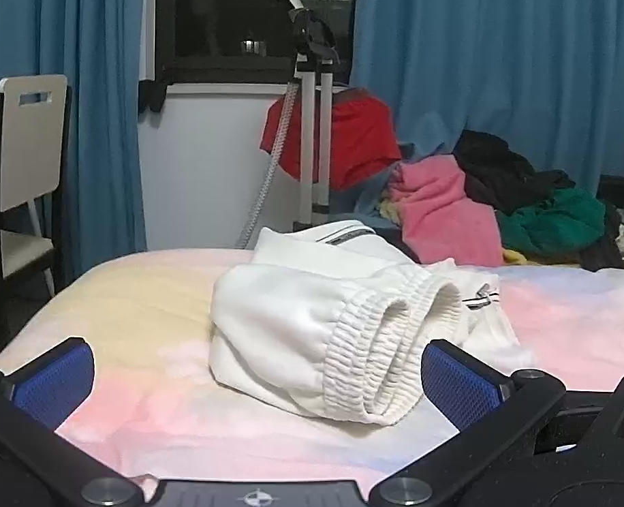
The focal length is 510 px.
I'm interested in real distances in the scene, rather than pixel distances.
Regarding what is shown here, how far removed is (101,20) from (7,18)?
0.42 metres

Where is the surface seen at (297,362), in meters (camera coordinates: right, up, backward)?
(-0.013, -0.104, -0.478)

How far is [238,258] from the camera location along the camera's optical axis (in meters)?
0.76

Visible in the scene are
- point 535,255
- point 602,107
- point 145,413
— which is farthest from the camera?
point 602,107

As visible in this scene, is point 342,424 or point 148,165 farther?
point 148,165

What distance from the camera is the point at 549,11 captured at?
157.8 centimetres

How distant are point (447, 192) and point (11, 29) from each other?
5.575 feet

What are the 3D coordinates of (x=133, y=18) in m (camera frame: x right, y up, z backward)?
(-0.609, 0.817, -1.557)

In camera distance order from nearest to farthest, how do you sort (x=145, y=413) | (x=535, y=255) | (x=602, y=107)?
(x=145, y=413) → (x=535, y=255) → (x=602, y=107)

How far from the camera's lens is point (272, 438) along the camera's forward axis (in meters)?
0.44

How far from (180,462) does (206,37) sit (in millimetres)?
1729

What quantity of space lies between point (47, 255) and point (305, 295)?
1265 millimetres

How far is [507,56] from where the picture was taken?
164.8 cm

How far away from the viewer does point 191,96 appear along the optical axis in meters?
1.79

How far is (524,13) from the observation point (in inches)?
61.34

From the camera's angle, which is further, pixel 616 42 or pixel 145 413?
pixel 616 42

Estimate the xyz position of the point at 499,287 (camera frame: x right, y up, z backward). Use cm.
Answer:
(28.8, -5.4, -74.3)

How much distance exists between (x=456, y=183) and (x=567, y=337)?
100.9 cm

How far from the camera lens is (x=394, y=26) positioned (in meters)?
1.58

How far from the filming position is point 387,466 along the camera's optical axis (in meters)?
0.42

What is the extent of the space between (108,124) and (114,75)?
0.578ft

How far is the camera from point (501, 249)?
4.516ft

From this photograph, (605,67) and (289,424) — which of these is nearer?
(289,424)
